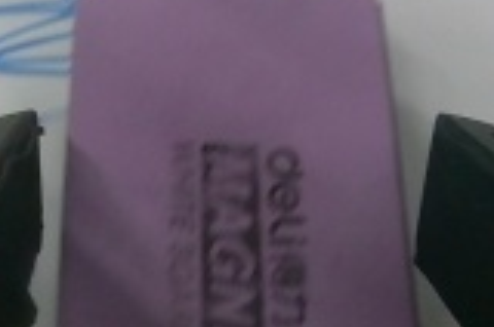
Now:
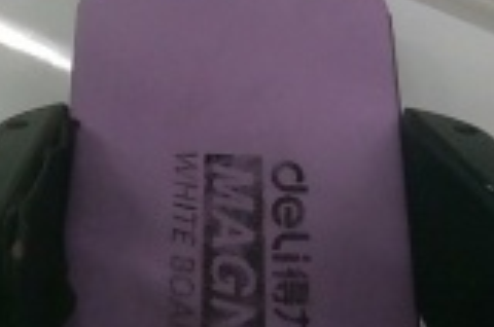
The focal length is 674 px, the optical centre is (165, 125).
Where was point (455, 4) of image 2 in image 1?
out of view
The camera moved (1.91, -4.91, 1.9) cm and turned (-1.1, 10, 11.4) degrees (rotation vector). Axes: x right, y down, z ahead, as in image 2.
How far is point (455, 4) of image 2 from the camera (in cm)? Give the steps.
Same point in image 1: out of view, so can't triangulate
Estimated depth ≈ 14.4 cm
